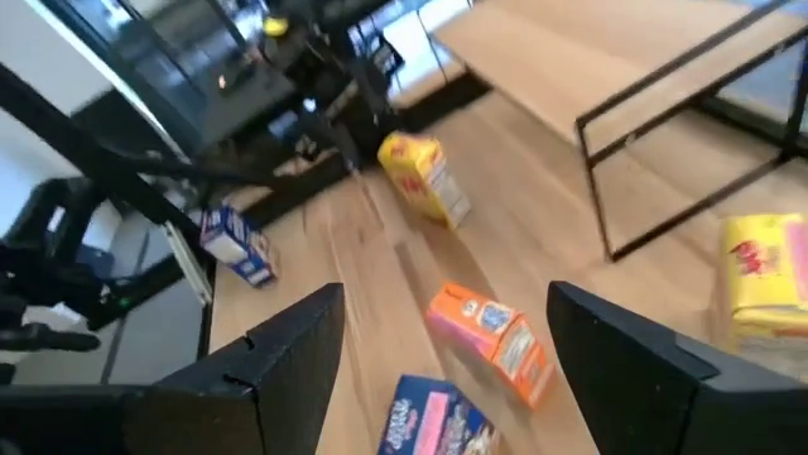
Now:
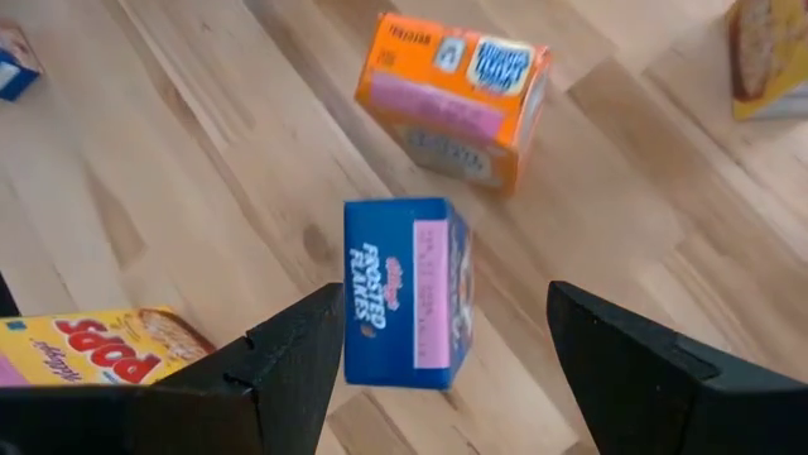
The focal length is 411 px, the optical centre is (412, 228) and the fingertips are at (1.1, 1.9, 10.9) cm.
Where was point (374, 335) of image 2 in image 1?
[391, 452]
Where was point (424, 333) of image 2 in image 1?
out of view
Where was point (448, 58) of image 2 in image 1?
[468, 309]
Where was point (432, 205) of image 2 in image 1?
[444, 385]
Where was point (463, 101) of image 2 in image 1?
[472, 333]
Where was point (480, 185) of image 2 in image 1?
[510, 400]
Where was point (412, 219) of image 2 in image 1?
[430, 389]
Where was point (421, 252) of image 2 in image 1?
[429, 409]
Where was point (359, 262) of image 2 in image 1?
[397, 408]
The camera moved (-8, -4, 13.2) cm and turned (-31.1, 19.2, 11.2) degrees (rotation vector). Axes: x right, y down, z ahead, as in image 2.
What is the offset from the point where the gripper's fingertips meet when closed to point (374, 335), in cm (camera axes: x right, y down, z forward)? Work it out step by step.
In image 1: (391, 452)
Lens distortion: small
Corrected for the turn = (391, 452) rotated by (31.1, -19.2, -11.2) degrees = (276, 228)
Shift in y = 228 - 335 = -107 px
Pixels from centre = 228 - 228 = 0 px
Depth = (focal length * move down - pixels from centre * move ahead) / shift = (411 * (-4) - 0 * 13.2) / (-107) = (-1644 - 0) / (-107) = -1644 / (-107) = 15.4 cm
Right of the camera = (x - centre x) * depth / focal length = (374 - 412) * 15.4 / 411 = -1.4 cm
Down from the camera = (y - centre y) * depth / focal length = (335 - 228) * 15.4 / 411 = 4.0 cm
From the fingertips = (right, down, depth) - fingertips = (-1.4, 4.0, 15.4) - (1.1, 1.9, 10.9) = (-2.5, 2.1, 4.5) cm
Between the fingers? no
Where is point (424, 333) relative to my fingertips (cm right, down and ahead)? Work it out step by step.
In image 1: out of view, so can't triangulate
Estimated depth ≈ 15.2 cm
Right of the camera = (x - centre x) * depth / focal length = (424 - 412) * 15.2 / 411 = 0.4 cm
Down from the camera = (y - centre y) * depth / focal length = (333 - 228) * 15.2 / 411 = 3.9 cm
From the fingertips = (right, down, depth) - fingertips = (0.4, 3.9, 15.2) - (1.1, 1.9, 10.9) = (-0.7, 2.0, 4.3) cm
Between the fingers? no
